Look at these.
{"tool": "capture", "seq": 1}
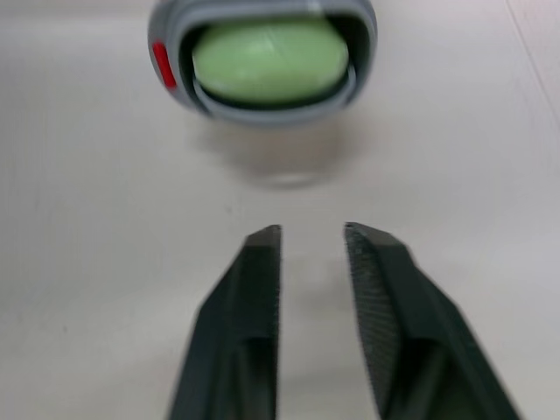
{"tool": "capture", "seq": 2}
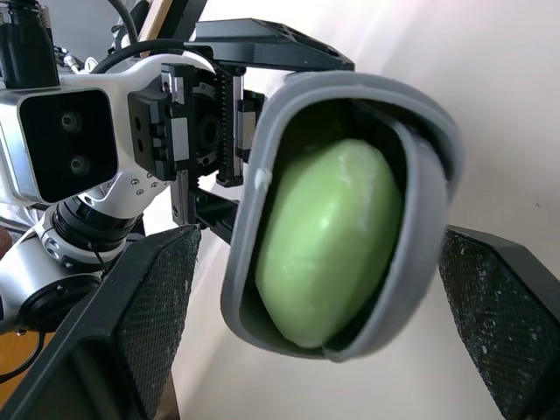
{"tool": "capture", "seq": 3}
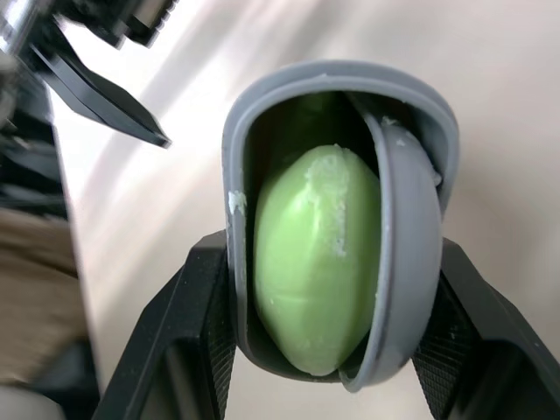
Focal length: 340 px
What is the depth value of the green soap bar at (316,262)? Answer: The green soap bar at (316,262) has a depth from the camera of 2.2 inches.
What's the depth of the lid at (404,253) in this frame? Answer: From where the picture was taken, the lid at (404,253) is about 2.1 inches away.
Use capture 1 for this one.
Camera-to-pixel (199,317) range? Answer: Pixel (199,317) appears at a camera distance of 2.6 inches.
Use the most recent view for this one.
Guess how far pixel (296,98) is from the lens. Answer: The distance from the camera to pixel (296,98) comes out to 2.6 inches.
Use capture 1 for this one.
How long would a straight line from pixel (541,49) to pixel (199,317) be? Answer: Pixel (541,49) and pixel (199,317) sit about 9.1 inches from each other.
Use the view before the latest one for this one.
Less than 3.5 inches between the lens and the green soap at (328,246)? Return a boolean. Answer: True
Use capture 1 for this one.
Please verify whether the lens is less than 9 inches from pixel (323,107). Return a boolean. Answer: True
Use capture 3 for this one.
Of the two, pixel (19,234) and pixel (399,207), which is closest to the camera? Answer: Of the two, pixel (19,234) and pixel (399,207), the one nearest the camera is pixel (399,207).
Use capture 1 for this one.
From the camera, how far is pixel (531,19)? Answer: Relative to the camera, pixel (531,19) sits at a depth of 7.7 inches.
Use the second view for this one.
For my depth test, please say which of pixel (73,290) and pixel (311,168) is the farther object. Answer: Between pixel (73,290) and pixel (311,168), the more distant from the lens is pixel (73,290).
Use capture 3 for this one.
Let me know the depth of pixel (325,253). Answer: The distance from the camera to pixel (325,253) is 2.2 inches.
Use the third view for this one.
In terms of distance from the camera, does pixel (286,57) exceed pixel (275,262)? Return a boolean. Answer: True
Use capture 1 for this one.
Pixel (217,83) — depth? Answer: Seen from the camera, pixel (217,83) lies at a depth of 3.8 inches.
